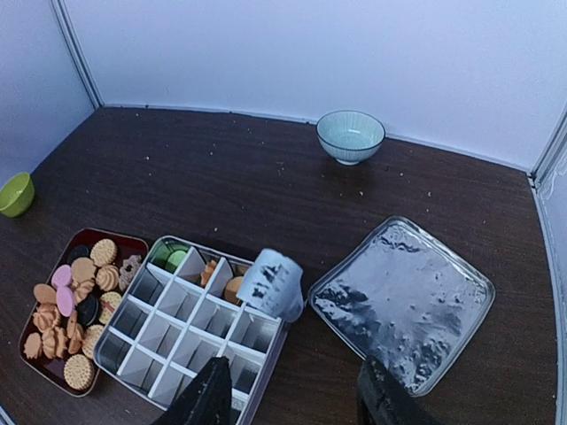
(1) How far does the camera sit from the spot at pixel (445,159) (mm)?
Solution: Maybe 497 mm.
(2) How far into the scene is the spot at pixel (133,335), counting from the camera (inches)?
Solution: 11.9 in or so.
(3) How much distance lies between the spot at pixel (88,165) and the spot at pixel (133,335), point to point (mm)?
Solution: Just about 440 mm.
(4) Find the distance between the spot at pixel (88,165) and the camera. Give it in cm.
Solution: Roughly 55.9 cm.
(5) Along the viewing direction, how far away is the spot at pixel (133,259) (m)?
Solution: Its depth is about 0.382 m.
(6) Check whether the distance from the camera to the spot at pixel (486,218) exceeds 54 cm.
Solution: no
